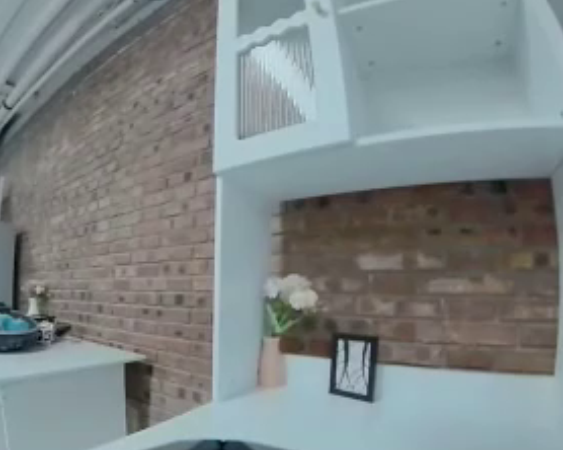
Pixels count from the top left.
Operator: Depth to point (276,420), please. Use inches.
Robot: Point (276,420) has a depth from the camera of 20.6 in.
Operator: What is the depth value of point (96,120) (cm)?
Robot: The distance from the camera to point (96,120) is 165.6 cm.
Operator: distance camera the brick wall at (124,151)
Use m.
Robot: The estimated depth of the brick wall at (124,151) from the camera is 1.457 m.
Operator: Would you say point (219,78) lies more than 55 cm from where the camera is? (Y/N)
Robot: Y
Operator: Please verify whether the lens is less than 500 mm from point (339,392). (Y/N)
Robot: N
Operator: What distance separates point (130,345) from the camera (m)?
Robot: Seen from the camera, point (130,345) lies at a depth of 1.204 m.
